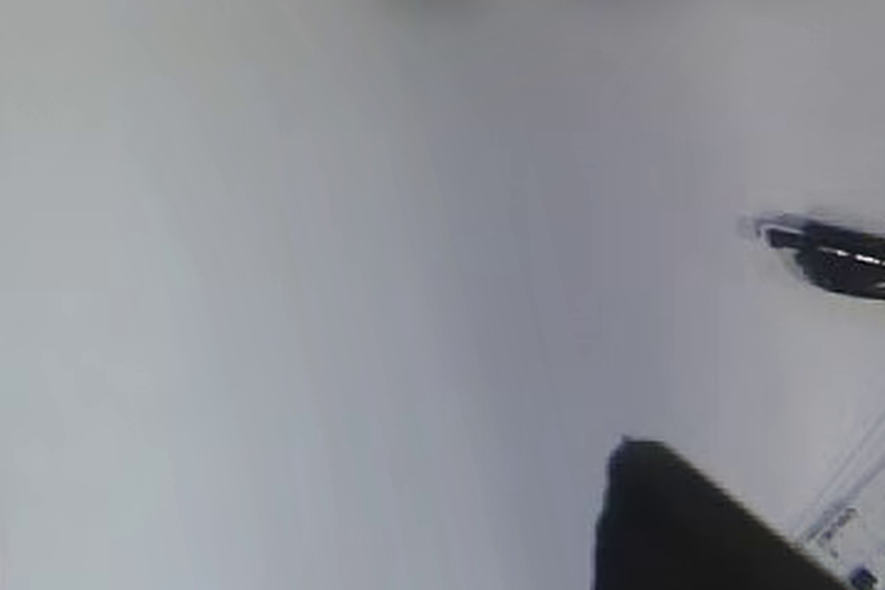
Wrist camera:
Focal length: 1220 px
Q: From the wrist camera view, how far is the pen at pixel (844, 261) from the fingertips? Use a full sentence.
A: The gap between the jaw tips and the pen at pixel (844, 261) is about 0.231 m.
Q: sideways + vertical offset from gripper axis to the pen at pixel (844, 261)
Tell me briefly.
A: Move 0.139 m right and 0.048 m down.
